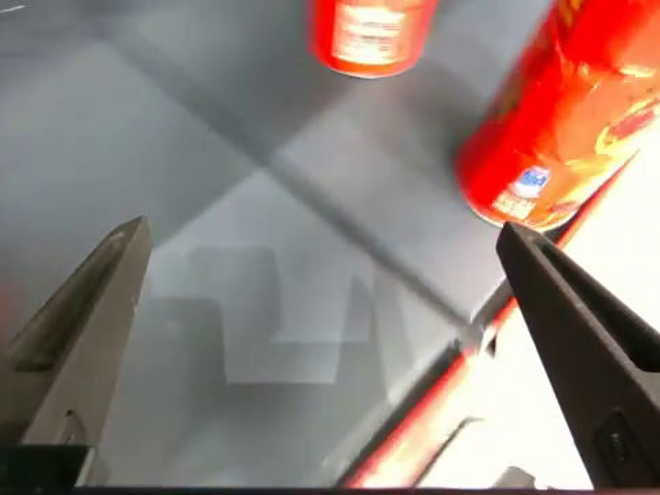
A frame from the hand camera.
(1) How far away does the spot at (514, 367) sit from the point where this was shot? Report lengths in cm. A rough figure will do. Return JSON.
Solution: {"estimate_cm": 23}
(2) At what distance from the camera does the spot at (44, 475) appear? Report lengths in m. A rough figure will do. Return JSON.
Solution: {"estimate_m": 0.06}
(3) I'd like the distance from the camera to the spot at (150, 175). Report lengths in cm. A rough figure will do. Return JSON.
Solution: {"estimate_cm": 25}
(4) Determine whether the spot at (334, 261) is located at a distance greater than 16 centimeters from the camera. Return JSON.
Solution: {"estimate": true}
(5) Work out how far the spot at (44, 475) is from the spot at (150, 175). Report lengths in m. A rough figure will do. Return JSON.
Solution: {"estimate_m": 0.21}
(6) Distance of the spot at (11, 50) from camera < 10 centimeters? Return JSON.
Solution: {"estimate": false}
